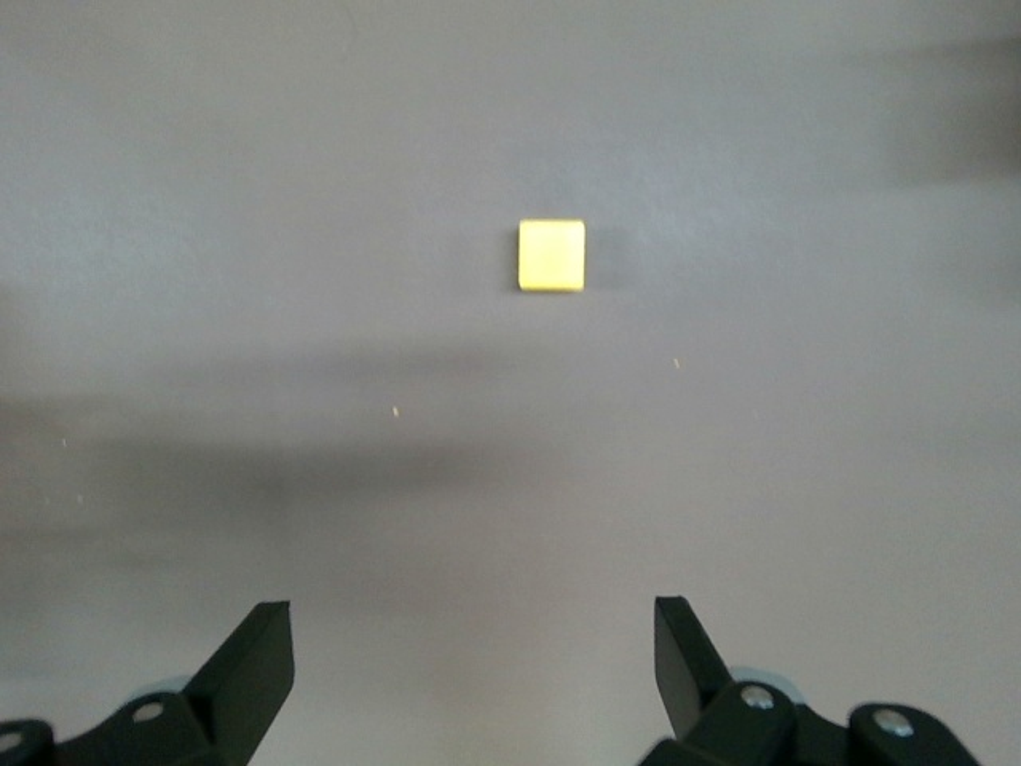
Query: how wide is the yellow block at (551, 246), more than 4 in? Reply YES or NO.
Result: NO
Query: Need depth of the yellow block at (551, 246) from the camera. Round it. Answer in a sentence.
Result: The yellow block at (551, 246) is at a depth of 47 cm.
